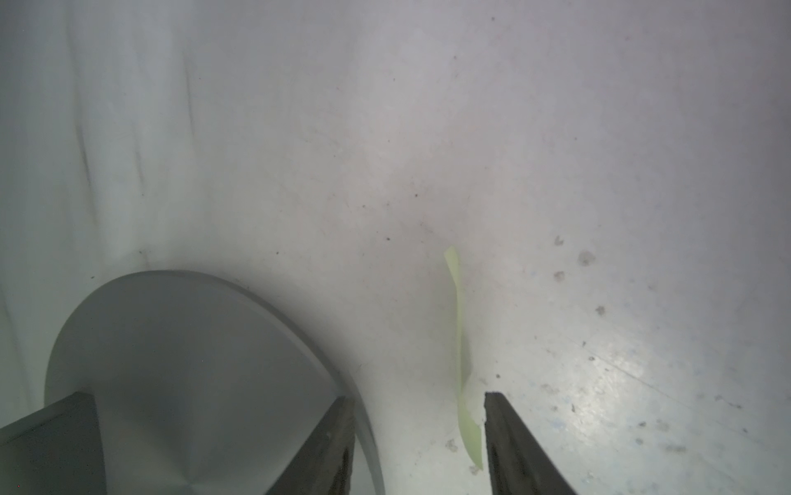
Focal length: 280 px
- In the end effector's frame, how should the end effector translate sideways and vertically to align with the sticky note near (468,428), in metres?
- Move 0.027m to the right and 0.027m down.
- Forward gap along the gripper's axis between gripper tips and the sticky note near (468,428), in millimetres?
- It's 9mm.
